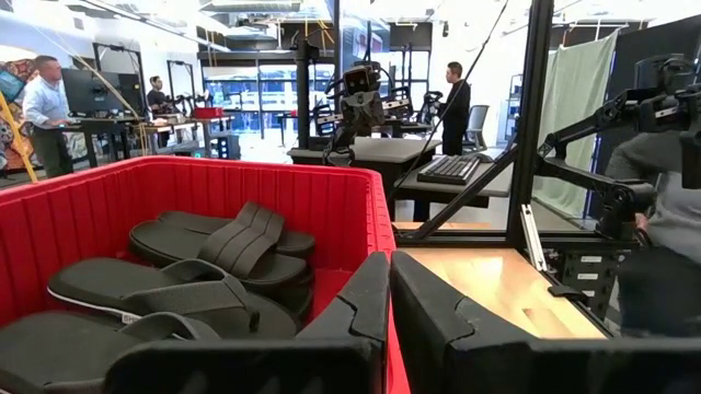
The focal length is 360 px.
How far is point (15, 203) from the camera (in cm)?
38.6
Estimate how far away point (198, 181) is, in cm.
62.3
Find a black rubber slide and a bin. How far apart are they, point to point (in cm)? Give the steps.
Black rubber slide: at (125, 289), depth ≈ 38.4 cm
Bin: at (69, 217), depth ≈ 45.7 cm
Gap in the image plane ≈ 14.2 cm
Depth gap = 45.7 - 38.4 = 7.3 cm
Distance = √(gap in the image plane² + depth gap²) = √(14.2² + 7.3²) = 16.0 cm
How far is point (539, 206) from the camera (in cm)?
397.5
